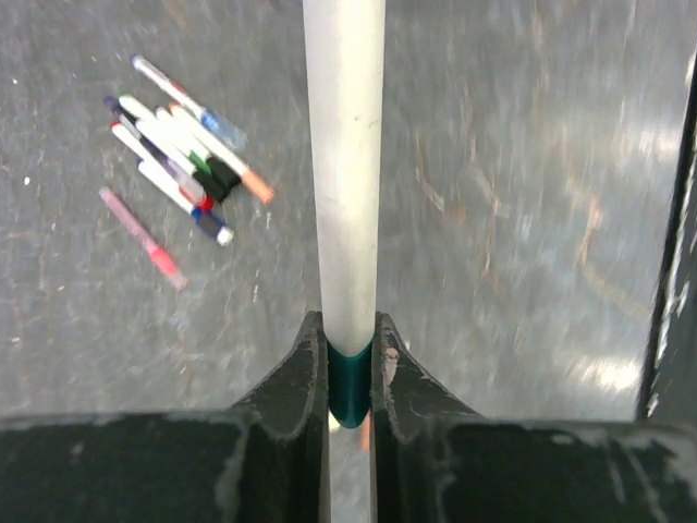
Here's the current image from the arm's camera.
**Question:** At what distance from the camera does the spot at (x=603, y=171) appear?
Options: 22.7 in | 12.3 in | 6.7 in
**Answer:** 12.3 in

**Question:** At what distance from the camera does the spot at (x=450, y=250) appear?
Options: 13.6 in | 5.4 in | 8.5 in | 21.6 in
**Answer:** 13.6 in

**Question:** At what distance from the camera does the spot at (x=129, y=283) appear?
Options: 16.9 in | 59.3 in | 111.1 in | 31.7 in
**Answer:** 16.9 in

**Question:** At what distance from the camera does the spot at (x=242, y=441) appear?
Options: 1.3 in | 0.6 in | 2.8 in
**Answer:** 1.3 in

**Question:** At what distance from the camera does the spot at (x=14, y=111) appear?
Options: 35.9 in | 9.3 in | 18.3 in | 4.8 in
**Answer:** 18.3 in

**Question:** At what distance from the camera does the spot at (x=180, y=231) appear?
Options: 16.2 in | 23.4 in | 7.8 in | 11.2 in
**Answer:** 16.2 in

